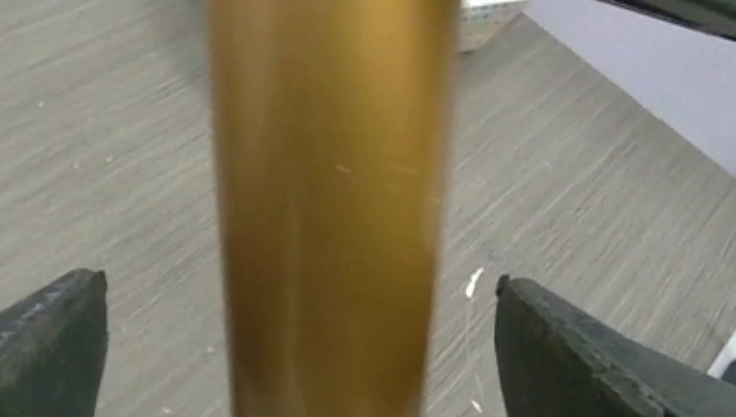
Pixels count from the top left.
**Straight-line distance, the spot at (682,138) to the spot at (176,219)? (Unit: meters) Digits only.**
0.451

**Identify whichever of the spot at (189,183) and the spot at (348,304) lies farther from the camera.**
spot at (189,183)

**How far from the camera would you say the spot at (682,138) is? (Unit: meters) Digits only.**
0.724

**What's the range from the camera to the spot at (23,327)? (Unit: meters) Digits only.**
0.112

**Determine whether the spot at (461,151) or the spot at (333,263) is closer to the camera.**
spot at (333,263)

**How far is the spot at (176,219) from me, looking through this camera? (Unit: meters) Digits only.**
0.514

